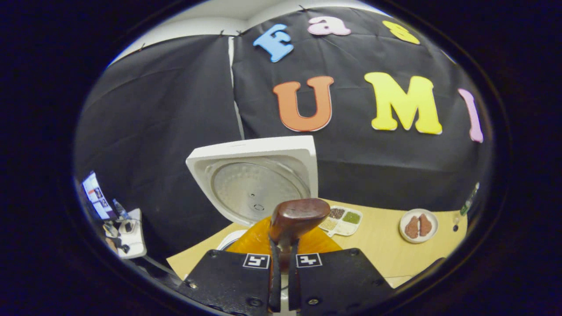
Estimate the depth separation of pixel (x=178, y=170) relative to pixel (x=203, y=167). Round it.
0.52m
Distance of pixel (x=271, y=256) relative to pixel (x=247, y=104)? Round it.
0.83m
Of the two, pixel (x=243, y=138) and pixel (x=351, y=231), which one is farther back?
pixel (x=243, y=138)
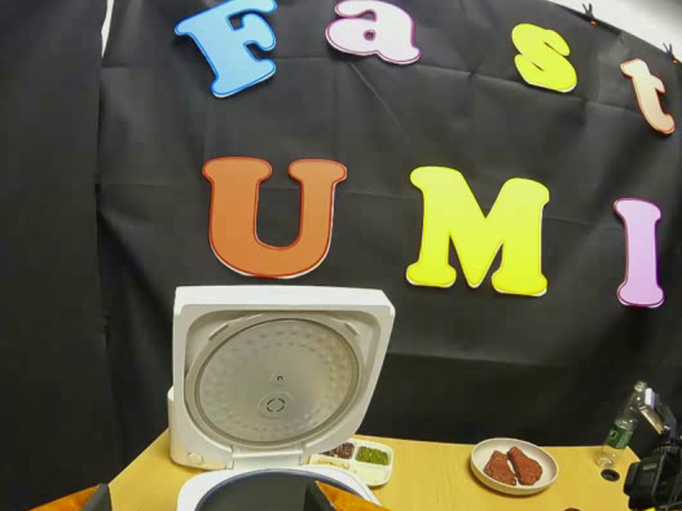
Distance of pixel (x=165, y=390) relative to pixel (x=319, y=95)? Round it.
0.86m
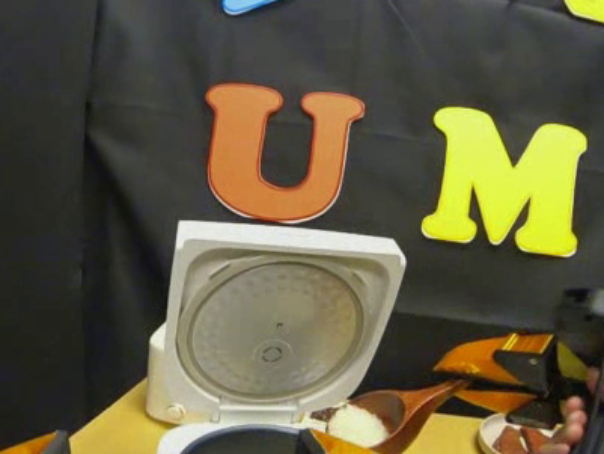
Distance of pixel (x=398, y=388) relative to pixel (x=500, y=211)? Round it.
0.44m
